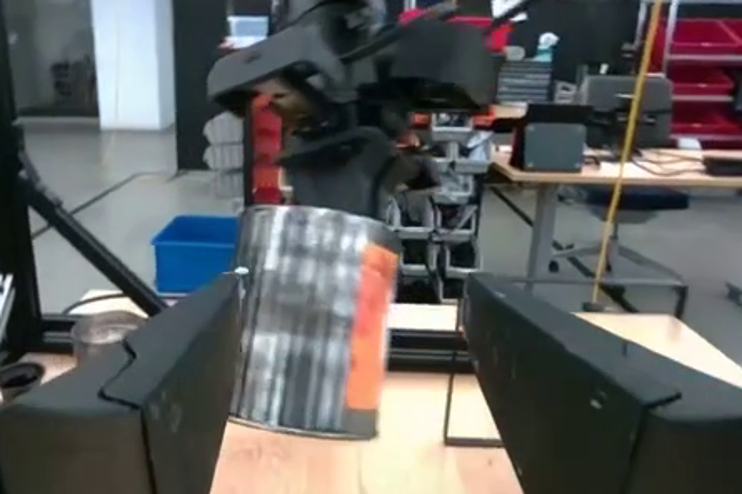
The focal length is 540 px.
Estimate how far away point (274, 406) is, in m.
0.202
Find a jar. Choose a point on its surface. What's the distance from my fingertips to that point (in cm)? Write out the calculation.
Where the fingertips would meet: pixel (350, 294), depth ≈ 10.9 cm
Jar: pixel (314, 321), depth ≈ 20.7 cm
Ahead = object depth - fingertip depth = 20.7 - 10.9 = 9.8 cm
Right of the fingertips ≈ -0.4 cm
Down from the fingertips ≈ 2.7 cm
Straight-line distance = √(ahead² + right² + down²) = √(9.8² + (-0.4)² + 2.7²) = 10.2 cm
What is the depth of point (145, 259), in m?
3.053
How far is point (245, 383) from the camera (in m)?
0.207
